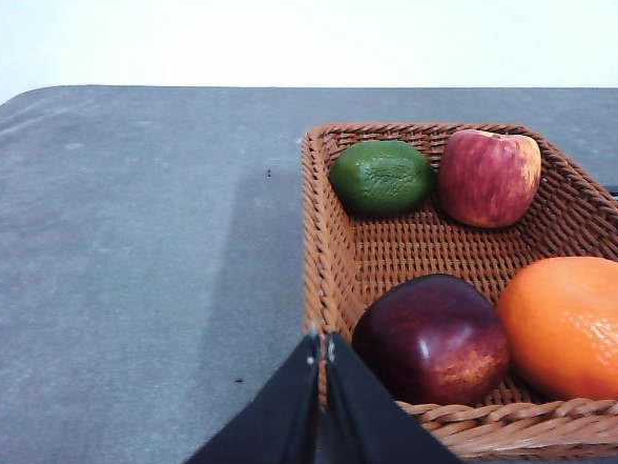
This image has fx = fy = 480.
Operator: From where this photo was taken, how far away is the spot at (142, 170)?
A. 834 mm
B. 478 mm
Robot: B. 478 mm
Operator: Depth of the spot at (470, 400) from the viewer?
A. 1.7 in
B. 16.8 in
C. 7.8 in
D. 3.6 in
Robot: C. 7.8 in
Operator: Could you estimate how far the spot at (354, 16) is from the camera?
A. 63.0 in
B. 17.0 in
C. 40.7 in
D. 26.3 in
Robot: D. 26.3 in
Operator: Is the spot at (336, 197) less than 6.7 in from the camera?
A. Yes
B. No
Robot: B. No
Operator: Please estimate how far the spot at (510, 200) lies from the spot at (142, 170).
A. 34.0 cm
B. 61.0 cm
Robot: A. 34.0 cm
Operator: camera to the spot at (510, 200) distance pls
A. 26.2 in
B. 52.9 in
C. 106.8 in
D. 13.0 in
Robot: D. 13.0 in
